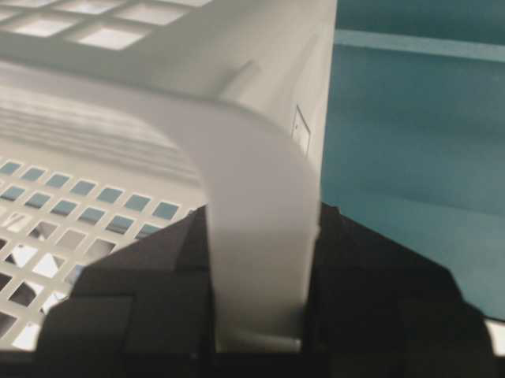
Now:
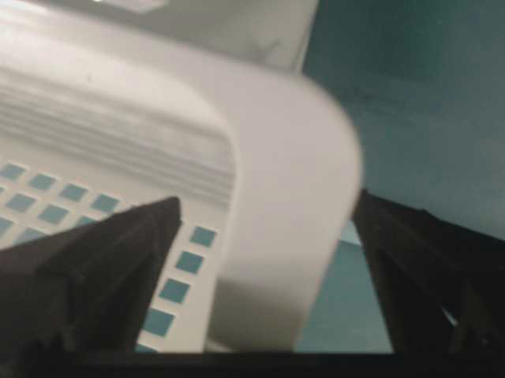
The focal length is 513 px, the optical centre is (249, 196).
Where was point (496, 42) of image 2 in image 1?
out of view
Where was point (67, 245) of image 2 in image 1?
on the gripper
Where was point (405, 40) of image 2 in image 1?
out of view
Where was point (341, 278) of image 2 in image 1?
[442, 77]
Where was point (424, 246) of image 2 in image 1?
on the gripper
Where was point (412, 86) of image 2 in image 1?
out of view
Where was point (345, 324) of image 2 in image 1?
[447, 112]
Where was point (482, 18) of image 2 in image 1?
out of view
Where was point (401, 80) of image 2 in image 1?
out of view
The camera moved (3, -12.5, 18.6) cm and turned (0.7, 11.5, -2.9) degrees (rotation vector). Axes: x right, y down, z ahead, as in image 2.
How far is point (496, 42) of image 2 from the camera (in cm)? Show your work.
In image 1: out of view, so can't triangulate
Depth by eye ≈ 17.3 cm
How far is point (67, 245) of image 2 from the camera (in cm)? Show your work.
In image 1: it moves with the camera, so can't triangulate
Depth by eye ≈ 10.1 cm
